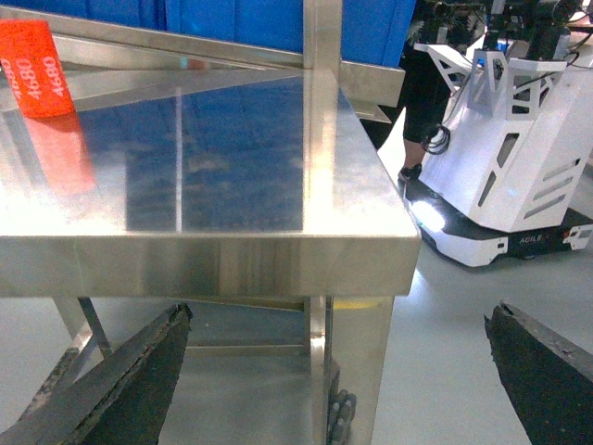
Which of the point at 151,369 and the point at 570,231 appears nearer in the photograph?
the point at 151,369

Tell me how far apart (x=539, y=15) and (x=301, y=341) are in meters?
1.120

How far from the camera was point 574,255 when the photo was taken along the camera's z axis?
5.228 feet

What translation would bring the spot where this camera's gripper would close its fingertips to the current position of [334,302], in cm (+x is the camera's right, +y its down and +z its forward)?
(1.3, 2.5, 14.6)

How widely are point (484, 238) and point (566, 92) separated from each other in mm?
563

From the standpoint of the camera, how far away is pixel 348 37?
70.8 cm

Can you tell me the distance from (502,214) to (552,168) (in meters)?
0.233

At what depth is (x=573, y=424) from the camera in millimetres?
72

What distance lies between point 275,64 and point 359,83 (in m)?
0.167

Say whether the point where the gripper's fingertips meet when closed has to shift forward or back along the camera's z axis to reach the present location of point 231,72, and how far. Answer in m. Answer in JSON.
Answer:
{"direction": "forward", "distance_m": 0.549}

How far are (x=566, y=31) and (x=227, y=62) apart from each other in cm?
95.4

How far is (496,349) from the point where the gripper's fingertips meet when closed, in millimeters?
52

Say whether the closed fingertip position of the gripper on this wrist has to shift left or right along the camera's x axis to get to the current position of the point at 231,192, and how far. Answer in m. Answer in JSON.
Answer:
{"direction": "left", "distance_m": 0.054}

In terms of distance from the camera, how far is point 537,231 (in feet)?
4.785

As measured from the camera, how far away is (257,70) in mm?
661

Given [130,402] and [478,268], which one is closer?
[130,402]

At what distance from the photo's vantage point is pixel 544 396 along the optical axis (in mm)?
79

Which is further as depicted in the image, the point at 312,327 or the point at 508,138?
the point at 508,138

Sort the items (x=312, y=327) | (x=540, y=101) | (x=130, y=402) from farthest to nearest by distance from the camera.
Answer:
(x=540, y=101)
(x=312, y=327)
(x=130, y=402)

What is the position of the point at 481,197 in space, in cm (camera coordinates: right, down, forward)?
(69.2, -12.6, 143.2)

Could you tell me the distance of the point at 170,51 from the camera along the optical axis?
2.245 ft

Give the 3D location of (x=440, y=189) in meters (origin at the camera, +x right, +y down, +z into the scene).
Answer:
(0.596, -0.177, 1.599)

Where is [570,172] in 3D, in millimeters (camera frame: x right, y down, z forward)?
(1003, -216, 1382)

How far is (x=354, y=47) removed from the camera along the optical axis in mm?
719

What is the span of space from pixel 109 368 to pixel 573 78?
5.236 feet

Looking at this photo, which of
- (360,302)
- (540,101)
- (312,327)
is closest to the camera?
(360,302)

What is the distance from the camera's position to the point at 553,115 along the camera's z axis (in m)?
1.280
